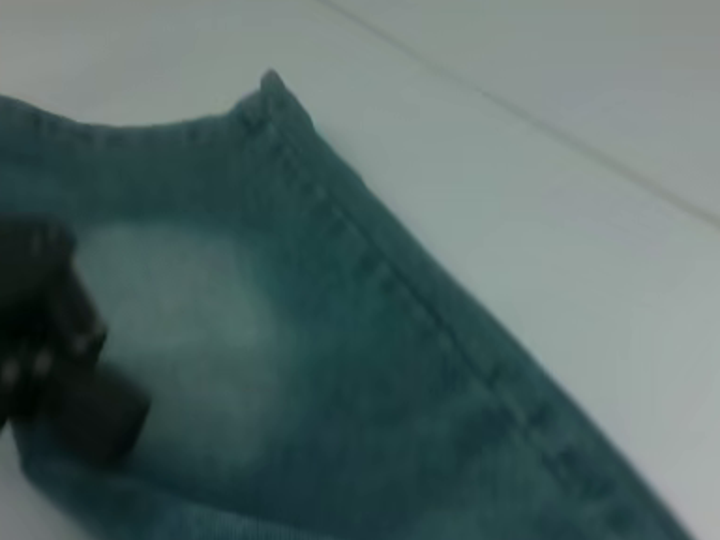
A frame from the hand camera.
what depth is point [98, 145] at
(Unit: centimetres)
About 54.4 cm.
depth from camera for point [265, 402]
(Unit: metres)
About 0.397 m.
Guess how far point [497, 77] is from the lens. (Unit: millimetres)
About 630 mm.
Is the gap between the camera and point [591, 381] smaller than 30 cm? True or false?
False.
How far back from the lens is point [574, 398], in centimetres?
About 42.0 cm.
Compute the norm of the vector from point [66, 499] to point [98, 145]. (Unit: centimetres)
About 22.7 cm.
